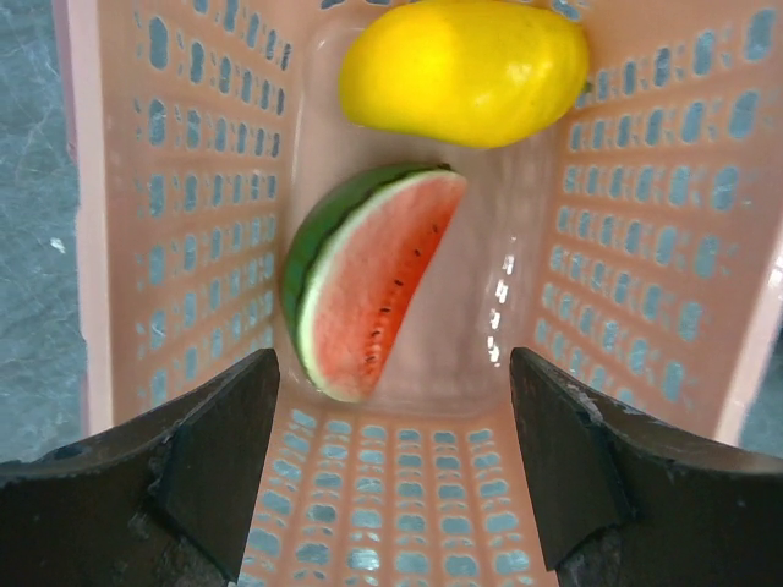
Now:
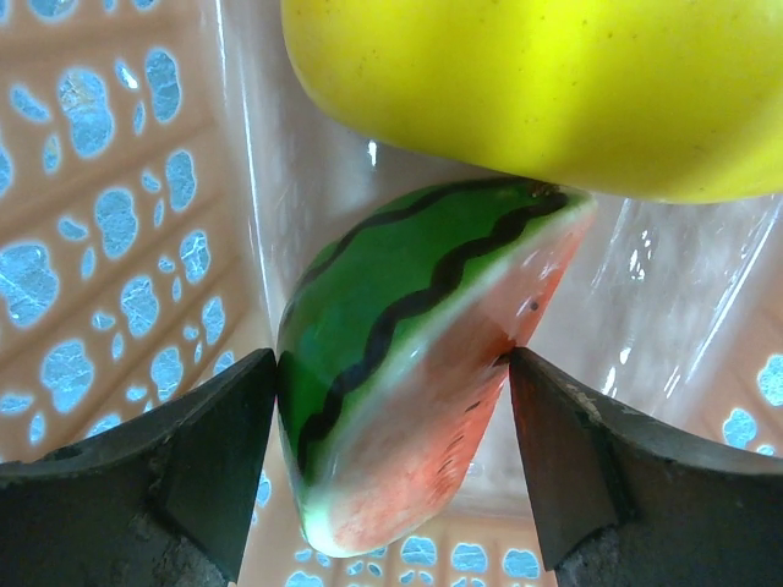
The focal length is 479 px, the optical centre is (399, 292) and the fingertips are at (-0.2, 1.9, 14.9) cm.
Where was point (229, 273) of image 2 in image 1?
[282, 202]
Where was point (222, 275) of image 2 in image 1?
[278, 204]
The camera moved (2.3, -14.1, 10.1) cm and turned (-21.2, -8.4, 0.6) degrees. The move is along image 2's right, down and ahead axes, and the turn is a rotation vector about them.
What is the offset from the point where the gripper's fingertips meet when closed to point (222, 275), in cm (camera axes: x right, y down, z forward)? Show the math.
Match in image 1: (278, 204)
Lens distortion: small
Without the rotation = (278, 204) rotated by (21.2, 8.4, -0.6) degrees = (337, 4)
Parallax in y = 4 - 275 = -271 px
Pixels from centre = 4 - 292 = -288 px
Depth = (focal length × move down - pixels from centre × move ahead) / parallax = (479 × (-14.1) - (-288) × 10.1) / (-271) = (-6753.9 - (-2908.8)) / (-271) = -3845.1 / (-271) = 14.2 cm
Right of the camera = (x - centre x) × depth / focal length = (222 - 399) × 14.2 / 479 = -5.2 cm
Down from the camera = (y - centre y) × depth / focal length = (275 - 292) × 14.2 / 479 = -0.5 cm
From the fingertips = (right, down, depth) - fingertips = (-5.2, -0.5, 14.2) - (-0.2, 1.9, 14.9) = (-5.0, -2.4, -0.7) cm
If I closed now, would that point be between the fingertips? no
